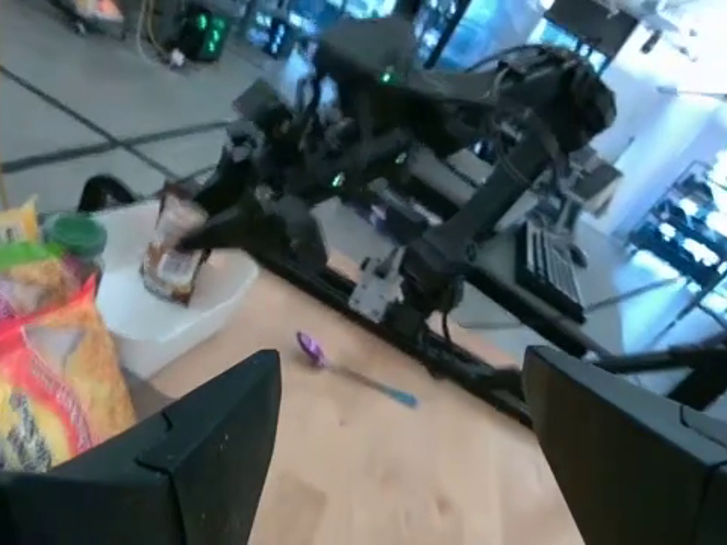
Question: What's the lateral misalignment of the bag @ 14,398 relative to the jaws?
Answer: left by 198 mm

Question: For the tool to point directly at the bag @ 14,398, does it move up or down in the camera picture?
Answer: down

Question: Is the gripper going to be short of the bag @ 14,398 even after moving 70 mm in the direction it points? Answer yes or no.
Answer: yes

